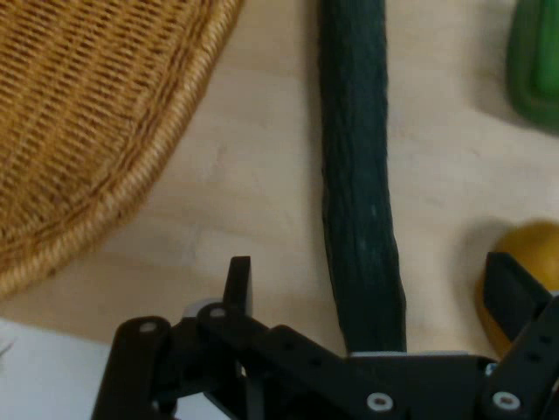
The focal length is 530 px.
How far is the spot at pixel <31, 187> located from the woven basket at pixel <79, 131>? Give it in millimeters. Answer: 38
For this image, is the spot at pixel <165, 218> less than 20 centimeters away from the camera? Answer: no
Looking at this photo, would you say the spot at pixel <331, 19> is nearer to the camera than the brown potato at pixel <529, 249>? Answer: no
